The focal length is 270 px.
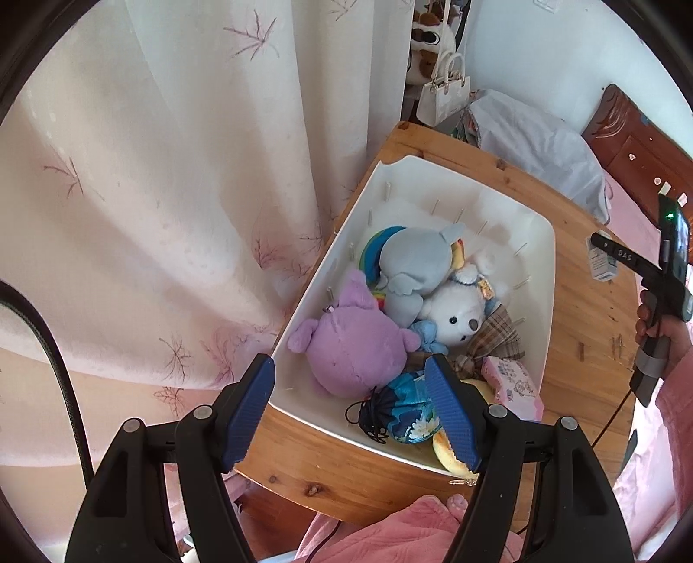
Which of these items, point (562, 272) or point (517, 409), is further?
point (562, 272)

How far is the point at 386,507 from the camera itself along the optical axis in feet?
0.676

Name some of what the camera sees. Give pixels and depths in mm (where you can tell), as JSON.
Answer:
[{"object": "bin", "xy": [548, 277], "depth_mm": 230}, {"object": "white bear", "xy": [455, 312], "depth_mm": 236}, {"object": "curtain", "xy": [173, 173]}]

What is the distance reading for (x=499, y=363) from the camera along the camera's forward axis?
19.8 centimetres

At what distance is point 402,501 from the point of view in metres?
0.209

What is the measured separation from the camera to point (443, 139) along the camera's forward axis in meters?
0.399

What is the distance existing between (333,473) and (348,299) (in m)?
0.177

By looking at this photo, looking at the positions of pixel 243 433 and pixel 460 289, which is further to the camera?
pixel 460 289

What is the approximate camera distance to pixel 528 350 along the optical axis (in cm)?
21.7

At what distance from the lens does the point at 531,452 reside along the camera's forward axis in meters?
0.061

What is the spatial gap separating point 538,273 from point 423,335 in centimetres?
16.7

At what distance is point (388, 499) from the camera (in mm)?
210

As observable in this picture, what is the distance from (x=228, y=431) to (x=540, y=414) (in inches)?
8.03

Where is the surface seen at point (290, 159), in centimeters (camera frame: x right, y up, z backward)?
(-6.3, 14.7, -27.1)

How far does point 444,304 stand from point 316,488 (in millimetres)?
226

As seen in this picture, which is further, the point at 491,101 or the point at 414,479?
the point at 491,101

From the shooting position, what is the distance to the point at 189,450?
5.7 centimetres

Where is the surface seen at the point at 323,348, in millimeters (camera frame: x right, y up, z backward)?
(-19, -47, -212)
